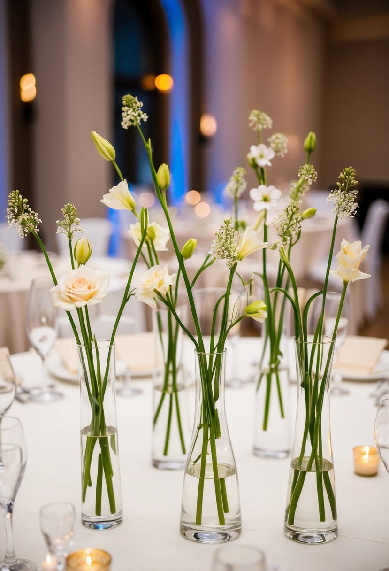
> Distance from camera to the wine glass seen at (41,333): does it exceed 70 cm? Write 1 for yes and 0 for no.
1
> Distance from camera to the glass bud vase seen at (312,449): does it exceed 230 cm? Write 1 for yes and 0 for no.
0
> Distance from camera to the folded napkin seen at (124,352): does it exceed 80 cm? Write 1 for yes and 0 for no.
1
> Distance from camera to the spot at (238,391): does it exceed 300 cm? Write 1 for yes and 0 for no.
0
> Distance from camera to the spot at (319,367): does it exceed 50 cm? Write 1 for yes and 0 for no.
1
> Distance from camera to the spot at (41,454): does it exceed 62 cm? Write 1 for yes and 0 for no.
1
